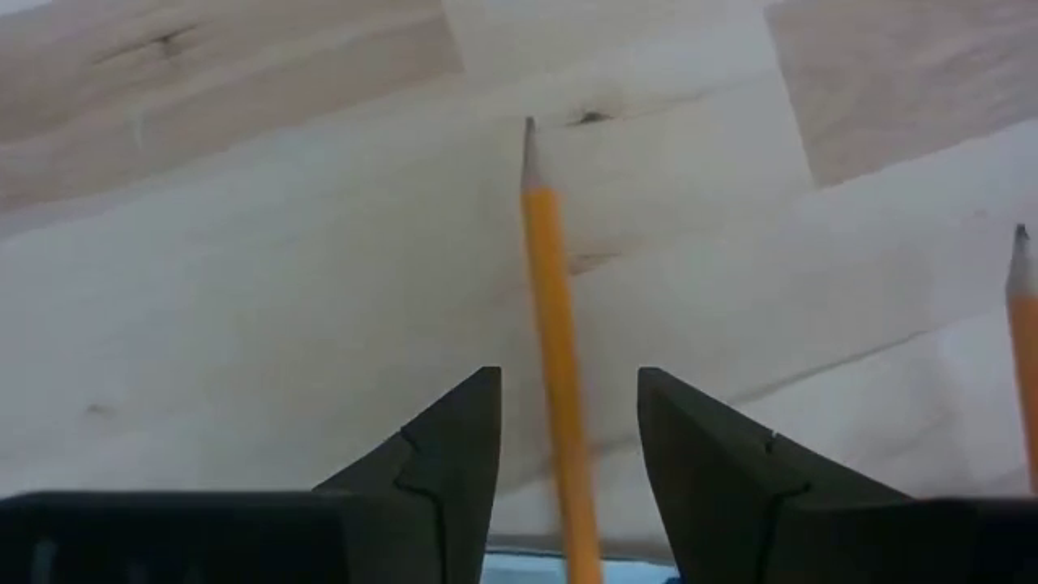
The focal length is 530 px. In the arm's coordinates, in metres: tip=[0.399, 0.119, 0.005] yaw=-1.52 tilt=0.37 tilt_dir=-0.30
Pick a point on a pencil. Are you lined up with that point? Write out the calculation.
Pencil: pixel (552, 309)
Where the gripper would land: (558, 373)
Error right in the image ≈ -0.001 m
Error up in the image ≈ 0.015 m
Image right, in the arm's axes = (cos(yaw), sin(yaw)) = (cos(-1.52), sin(-1.52)) = (0.051, -0.999)
Image up, in the arm's axes = (-sin(yaw), cos(yaw)) = (0.999, 0.051)
Move = error right × image right + error up × image up = -0.001 × (0.051, -0.999) + 0.015 × (0.999, 0.051) = (0.015, 0.002) m
New position = tip + move = (0.399, 0.119) + (0.015, 0.002) = (0.414, 0.121) m
Distance to move = √(0.015² + 0.002²) = 0.015 m
Lined up (within 0.02 m)? 0.015 < 0.02, so yes
